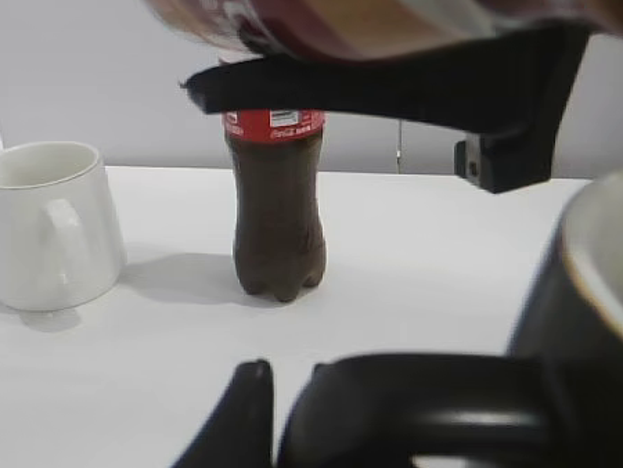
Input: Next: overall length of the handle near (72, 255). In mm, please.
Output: Roughly 52 millimetres at its longest.
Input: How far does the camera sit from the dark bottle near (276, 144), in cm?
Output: Approximately 39.3 centimetres.
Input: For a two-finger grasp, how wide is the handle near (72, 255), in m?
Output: Around 0.020 metres across.
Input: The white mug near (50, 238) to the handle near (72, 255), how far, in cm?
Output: Approximately 1.7 centimetres.
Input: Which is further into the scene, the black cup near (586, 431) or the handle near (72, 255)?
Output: I think the handle.
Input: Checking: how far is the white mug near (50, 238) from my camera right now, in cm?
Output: Its depth is about 41.8 centimetres.
